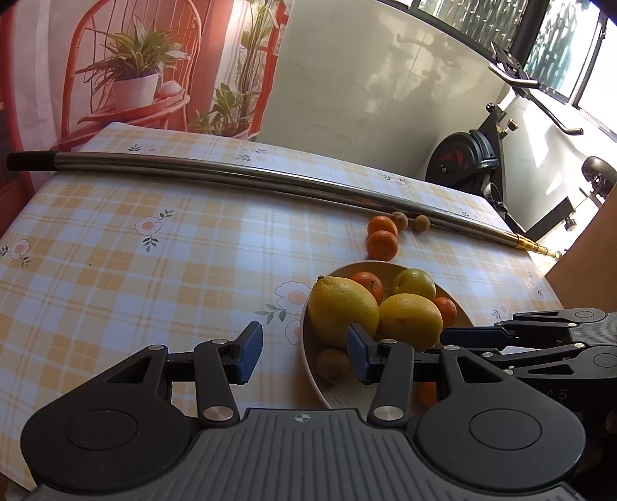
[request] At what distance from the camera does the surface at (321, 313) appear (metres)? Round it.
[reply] 0.21 metres
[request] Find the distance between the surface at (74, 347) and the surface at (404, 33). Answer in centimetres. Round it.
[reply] 161 centimetres
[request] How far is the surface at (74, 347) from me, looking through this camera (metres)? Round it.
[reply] 0.17 metres
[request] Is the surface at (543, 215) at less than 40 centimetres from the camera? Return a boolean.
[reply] False
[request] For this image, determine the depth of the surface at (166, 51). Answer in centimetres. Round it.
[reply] 52 centimetres
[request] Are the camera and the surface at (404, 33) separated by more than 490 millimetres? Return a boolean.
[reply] True
